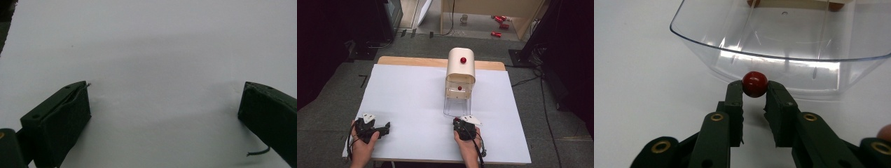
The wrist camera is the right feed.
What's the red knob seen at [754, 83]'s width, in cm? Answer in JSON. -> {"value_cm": 1.5}
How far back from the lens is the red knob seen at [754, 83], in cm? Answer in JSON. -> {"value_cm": 9.4}
